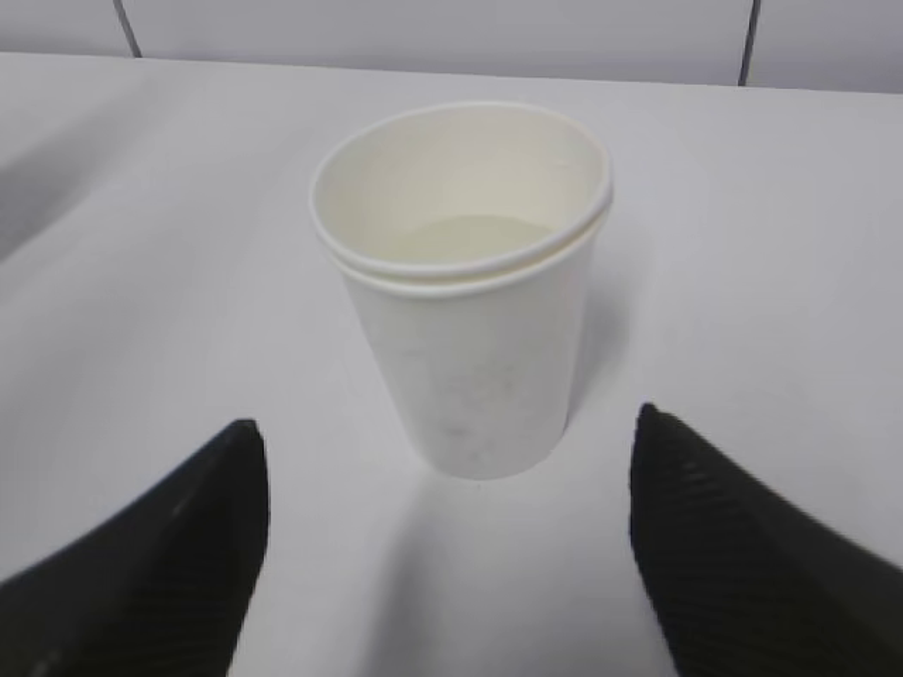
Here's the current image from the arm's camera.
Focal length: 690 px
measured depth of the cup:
20.0 centimetres
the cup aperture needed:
6.0 centimetres
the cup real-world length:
9.7 centimetres
